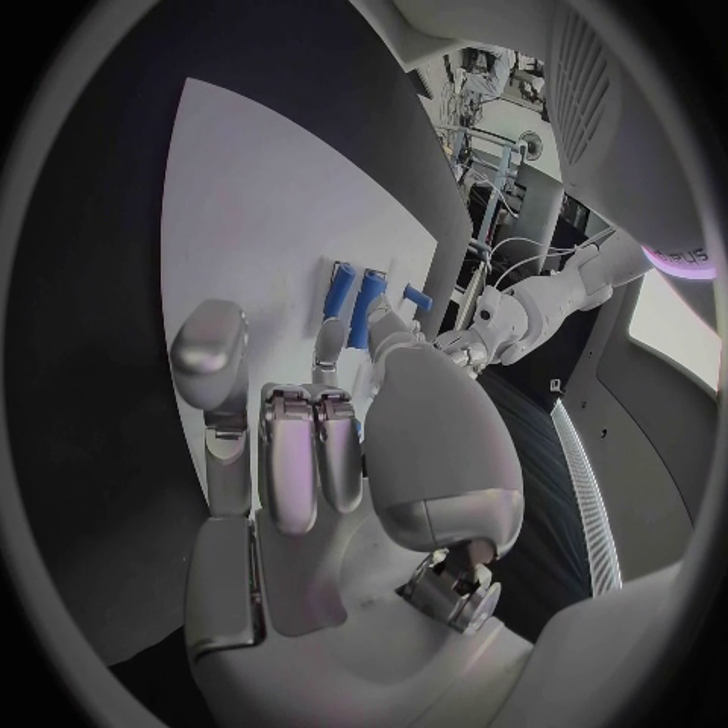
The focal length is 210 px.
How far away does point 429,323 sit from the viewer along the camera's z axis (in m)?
0.53

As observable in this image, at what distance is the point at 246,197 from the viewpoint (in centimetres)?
9.0

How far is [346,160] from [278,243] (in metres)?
0.08

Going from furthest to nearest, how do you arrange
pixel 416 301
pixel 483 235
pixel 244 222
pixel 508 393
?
pixel 508 393
pixel 483 235
pixel 416 301
pixel 244 222

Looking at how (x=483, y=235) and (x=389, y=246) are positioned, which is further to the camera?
(x=483, y=235)

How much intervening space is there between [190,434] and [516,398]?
2963 mm

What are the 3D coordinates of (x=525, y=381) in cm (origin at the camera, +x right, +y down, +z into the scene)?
(231.4, 20.3, 227.8)

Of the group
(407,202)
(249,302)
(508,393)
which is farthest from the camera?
(508,393)

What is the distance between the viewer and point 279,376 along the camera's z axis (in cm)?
17.0

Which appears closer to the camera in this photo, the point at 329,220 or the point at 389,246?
the point at 329,220

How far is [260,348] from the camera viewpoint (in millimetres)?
142

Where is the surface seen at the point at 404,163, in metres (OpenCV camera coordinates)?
(0.050, -0.179, 0.183)

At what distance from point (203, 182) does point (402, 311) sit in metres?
0.30

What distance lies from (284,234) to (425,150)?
21.9 cm

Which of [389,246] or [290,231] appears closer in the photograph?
[290,231]

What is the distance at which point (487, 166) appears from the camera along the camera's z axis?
3.538 ft

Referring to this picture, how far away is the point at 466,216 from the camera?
1.478 feet

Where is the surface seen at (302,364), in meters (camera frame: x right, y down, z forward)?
(-0.053, 0.001, 0.189)

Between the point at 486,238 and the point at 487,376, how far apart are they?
1594 mm

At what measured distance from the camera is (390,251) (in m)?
0.23

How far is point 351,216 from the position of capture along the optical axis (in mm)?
160

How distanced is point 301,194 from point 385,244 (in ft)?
0.41

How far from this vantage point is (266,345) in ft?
0.48
